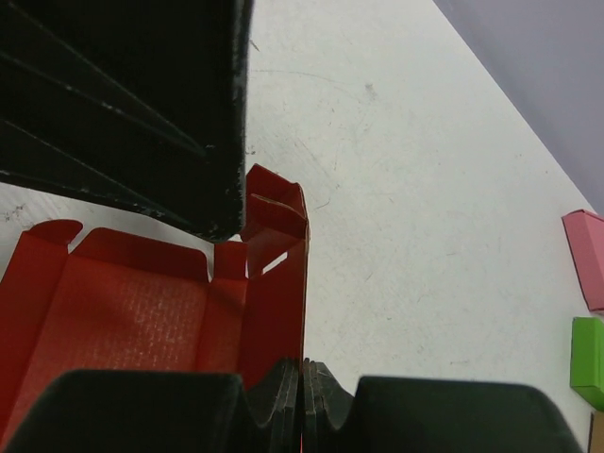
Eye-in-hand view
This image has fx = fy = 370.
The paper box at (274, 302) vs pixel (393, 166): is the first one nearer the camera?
Yes.
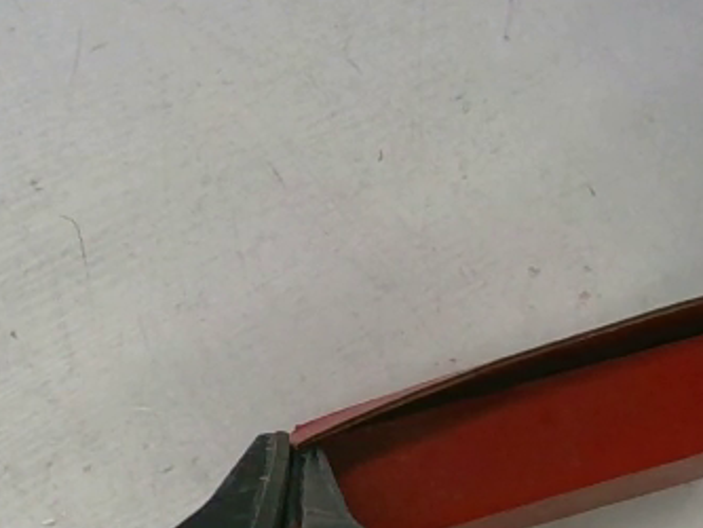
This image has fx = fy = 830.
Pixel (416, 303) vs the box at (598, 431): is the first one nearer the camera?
No.
